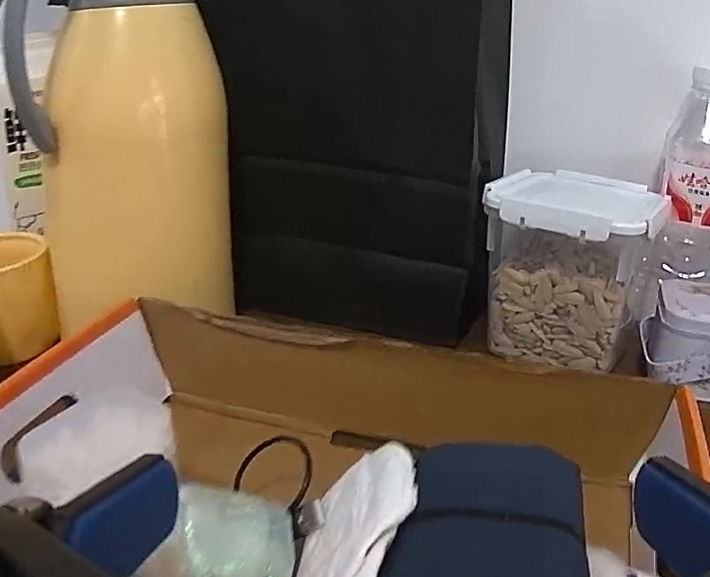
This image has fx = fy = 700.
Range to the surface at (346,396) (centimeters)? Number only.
40.0
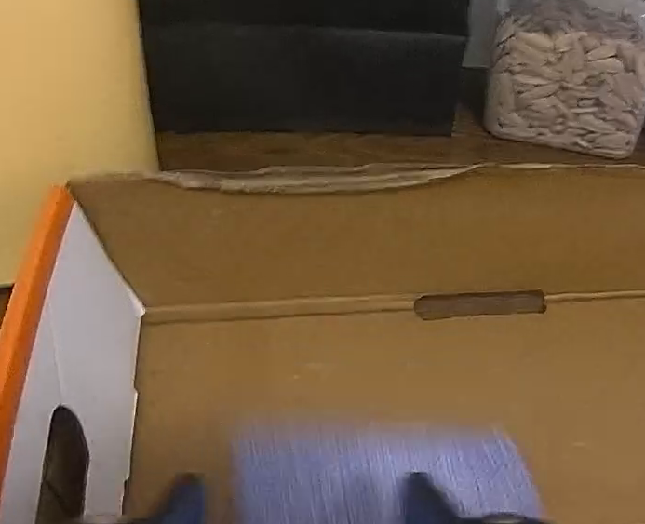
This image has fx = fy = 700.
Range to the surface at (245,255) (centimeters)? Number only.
26.6
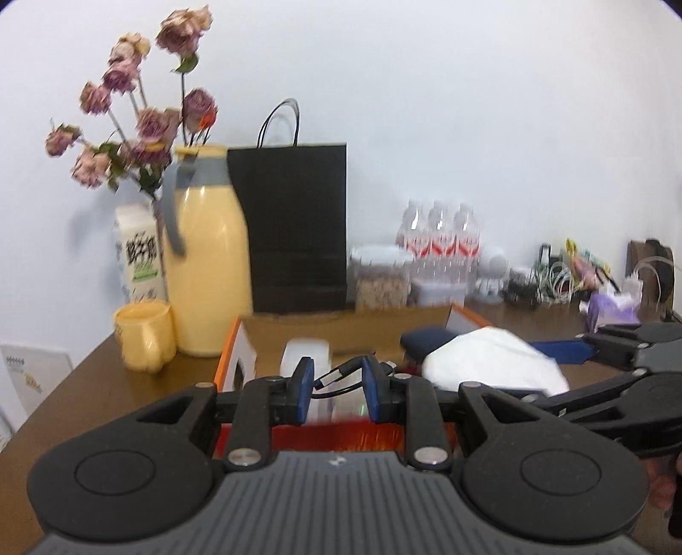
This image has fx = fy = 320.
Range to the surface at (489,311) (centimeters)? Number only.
64.6
